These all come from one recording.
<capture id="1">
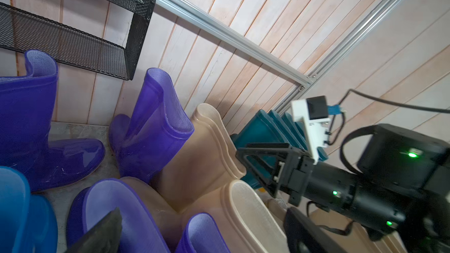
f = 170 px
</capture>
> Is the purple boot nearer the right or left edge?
left
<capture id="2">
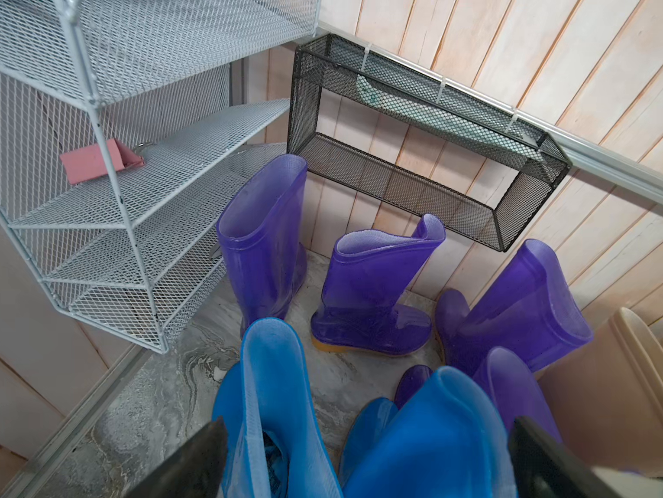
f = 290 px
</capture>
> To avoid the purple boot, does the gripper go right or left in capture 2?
left
